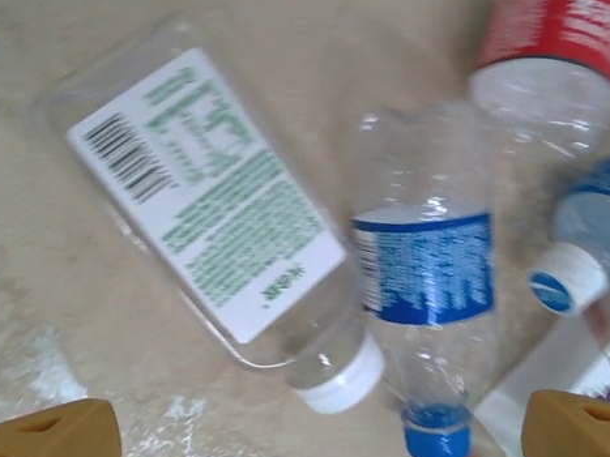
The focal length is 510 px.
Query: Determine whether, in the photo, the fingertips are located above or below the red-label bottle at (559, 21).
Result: The fingertips appear below the red-label bottle at (559, 21) in the photo.
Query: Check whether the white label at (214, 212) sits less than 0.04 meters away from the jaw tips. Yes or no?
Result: No.
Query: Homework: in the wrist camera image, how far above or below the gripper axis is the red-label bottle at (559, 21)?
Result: In the eye-in-hand camera, the up/down gap between the gripper's aim and the red-label bottle at (559, 21) is 0.06 meters up.
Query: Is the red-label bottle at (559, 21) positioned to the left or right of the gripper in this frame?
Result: With the gripper as reference, the red-label bottle at (559, 21) sits to the right.
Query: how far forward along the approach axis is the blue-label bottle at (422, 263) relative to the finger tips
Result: Moving straight along its axis, the tool tip reaches the level of the blue-label bottle at (422, 263) after 0.10 meters.
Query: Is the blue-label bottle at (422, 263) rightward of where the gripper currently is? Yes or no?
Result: Yes.
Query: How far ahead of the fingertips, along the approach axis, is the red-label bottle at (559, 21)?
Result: In the gripper's forward direction, the gap from the tips to the red-label bottle at (559, 21) measures 0.15 meters.
